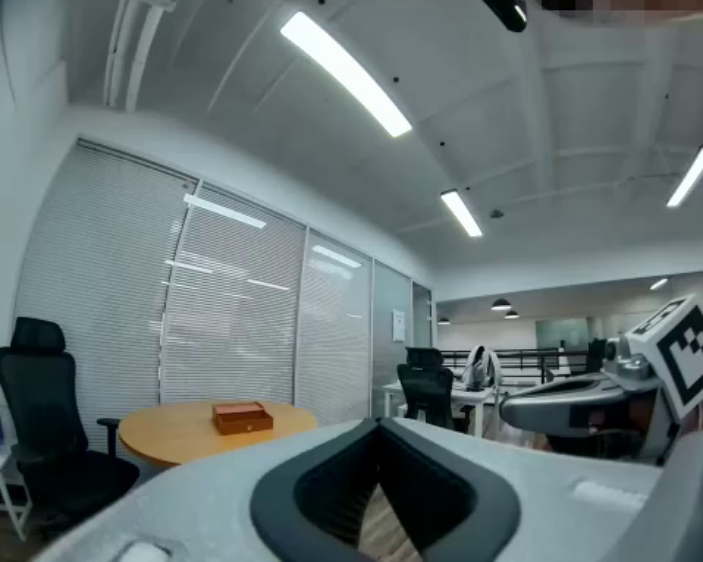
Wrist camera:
Query: What is the distance between the camera and the surface at (x=511, y=261)?
Result: around 3.79 meters
Query: Give an estimate of the distance between the surface at (x=502, y=207) and the surface at (x=291, y=175).
Result: around 3.63 meters
Query: Can you tell how far the surface at (x=210, y=273) is from the camera?
Result: around 1.63 meters
Query: Tell me how far into the scene the surface at (x=291, y=175) sits, measured from the camera.
Result: around 2.34 meters
